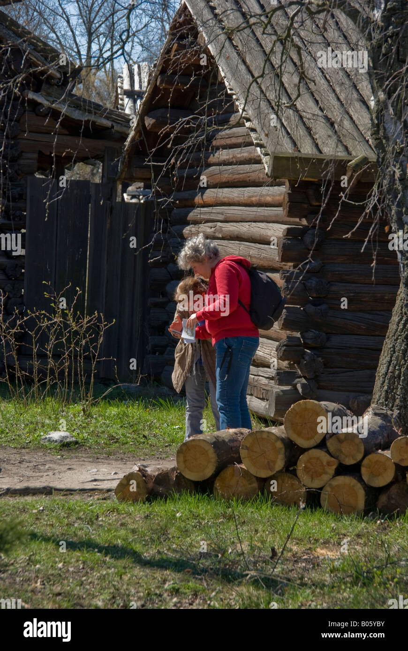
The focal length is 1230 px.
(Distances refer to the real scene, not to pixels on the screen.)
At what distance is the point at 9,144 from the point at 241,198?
13.9ft

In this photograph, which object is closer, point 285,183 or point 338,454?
point 338,454

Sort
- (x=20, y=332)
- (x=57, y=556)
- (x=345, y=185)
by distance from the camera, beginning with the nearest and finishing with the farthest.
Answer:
(x=57, y=556), (x=345, y=185), (x=20, y=332)

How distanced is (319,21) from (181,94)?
325 centimetres

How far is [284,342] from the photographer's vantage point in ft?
41.9

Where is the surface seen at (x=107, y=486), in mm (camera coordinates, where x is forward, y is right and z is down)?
(10000, -782, 1308)

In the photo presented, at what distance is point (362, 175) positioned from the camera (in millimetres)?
11477

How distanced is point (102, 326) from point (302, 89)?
4.22 m

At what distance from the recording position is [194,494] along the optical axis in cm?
916

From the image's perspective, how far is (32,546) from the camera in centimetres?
732

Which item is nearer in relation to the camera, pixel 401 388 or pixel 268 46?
pixel 401 388

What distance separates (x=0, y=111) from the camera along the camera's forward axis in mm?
17734

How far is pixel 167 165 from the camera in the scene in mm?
18250

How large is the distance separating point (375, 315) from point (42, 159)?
12.1 m

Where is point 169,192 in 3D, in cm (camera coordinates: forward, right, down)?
(1922, -54, -207)

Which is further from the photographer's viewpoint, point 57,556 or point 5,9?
point 5,9

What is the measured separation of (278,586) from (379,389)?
3.63 metres

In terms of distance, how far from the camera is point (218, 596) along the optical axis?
6434 millimetres

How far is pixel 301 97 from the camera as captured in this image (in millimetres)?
12930

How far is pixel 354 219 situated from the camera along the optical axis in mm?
12898

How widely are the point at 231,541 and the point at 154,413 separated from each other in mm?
7216

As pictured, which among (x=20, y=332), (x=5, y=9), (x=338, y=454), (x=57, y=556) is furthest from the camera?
(x=5, y=9)

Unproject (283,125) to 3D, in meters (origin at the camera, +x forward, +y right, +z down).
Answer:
(12.56, 0.82, -2.04)
